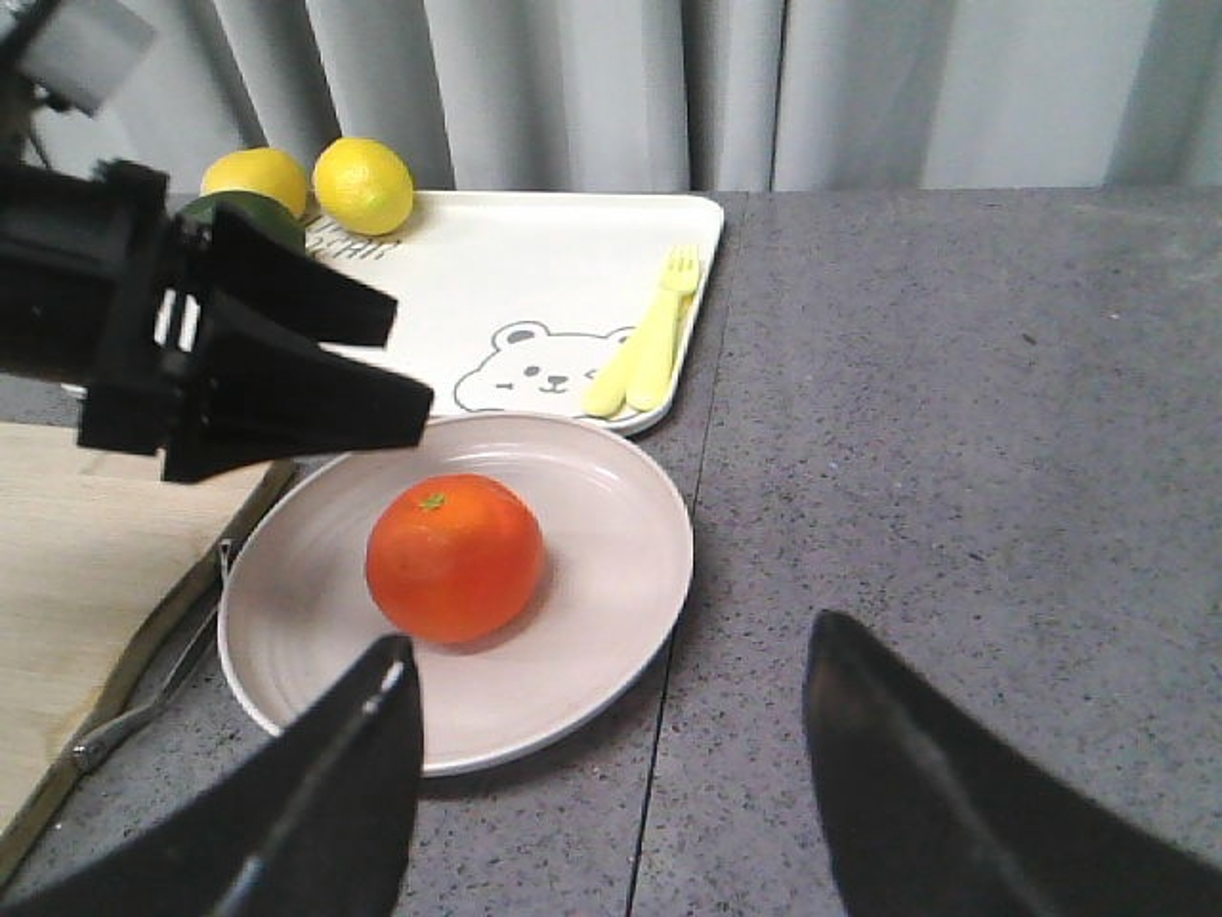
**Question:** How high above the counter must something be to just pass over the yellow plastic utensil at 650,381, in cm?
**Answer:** 1.6

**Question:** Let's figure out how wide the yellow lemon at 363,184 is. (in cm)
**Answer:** 6.9

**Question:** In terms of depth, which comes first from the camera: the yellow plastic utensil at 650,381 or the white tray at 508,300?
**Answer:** yellow plastic utensil

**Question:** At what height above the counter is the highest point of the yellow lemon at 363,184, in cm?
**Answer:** 6.5

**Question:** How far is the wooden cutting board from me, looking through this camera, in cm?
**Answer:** 43.5

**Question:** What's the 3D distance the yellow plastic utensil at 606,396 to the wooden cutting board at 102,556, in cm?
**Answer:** 25.4

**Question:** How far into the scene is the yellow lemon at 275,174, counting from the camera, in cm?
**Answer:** 67.6

